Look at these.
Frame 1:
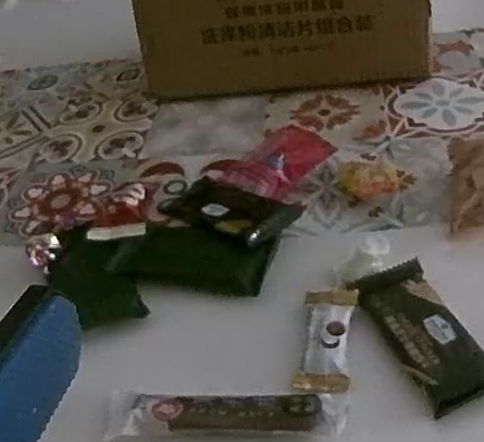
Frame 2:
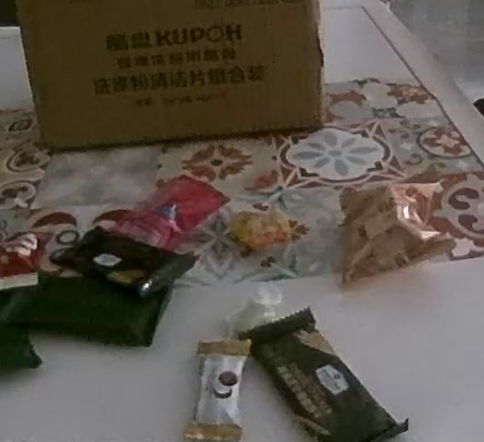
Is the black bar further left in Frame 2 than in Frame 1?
yes
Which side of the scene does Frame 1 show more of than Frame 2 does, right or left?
left
